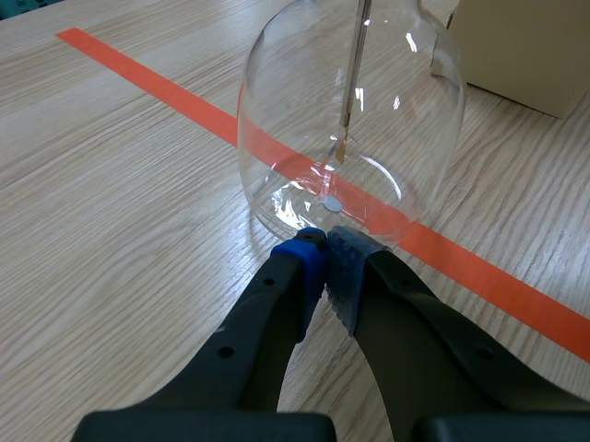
Tell me the distance from the viewpoint to the point at <78, 344>.
0.146 m
From this vantage point, how far off is the point at <71, 113>?
0.239 m
Can you tell if the point at <311, 403> is closer to the camera than the point at <71, 132>?
yes
Need depth of the point at <566, 102> from the camera.
0.233 m
